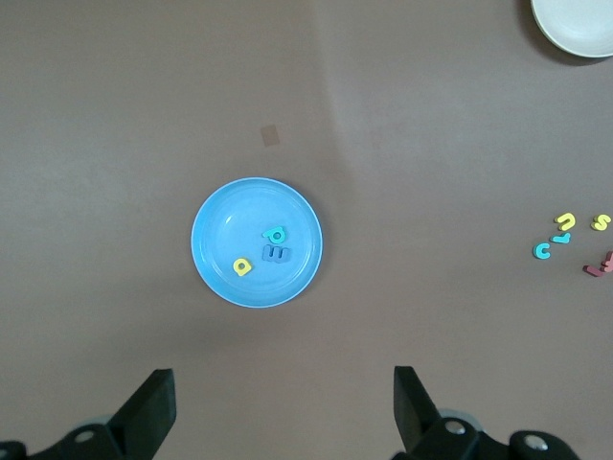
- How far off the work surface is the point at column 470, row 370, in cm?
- 0.0 centimeters
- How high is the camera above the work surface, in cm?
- 57.5 centimeters
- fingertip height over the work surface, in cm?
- 41.9 centimeters
